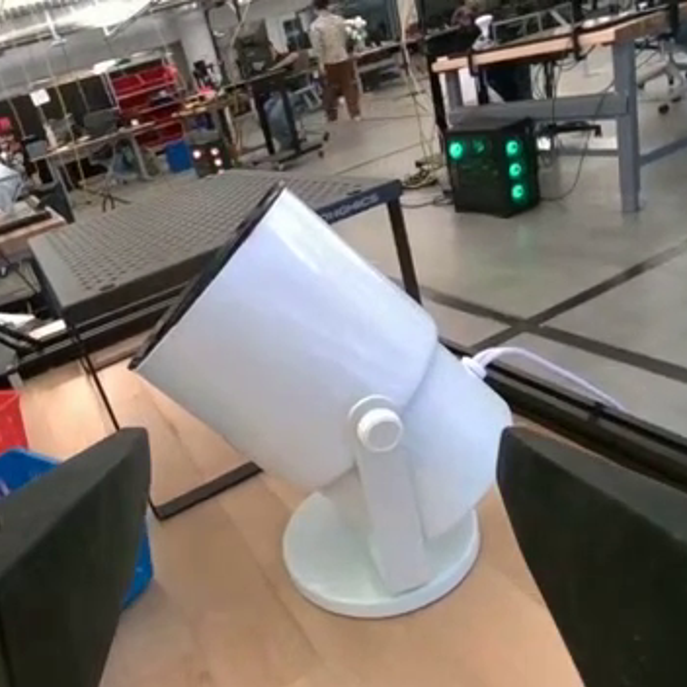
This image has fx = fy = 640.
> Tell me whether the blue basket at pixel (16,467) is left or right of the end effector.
left
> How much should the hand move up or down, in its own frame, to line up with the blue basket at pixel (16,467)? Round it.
down: 0.17 meters
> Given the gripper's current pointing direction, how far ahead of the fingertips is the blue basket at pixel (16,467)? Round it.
0.27 meters
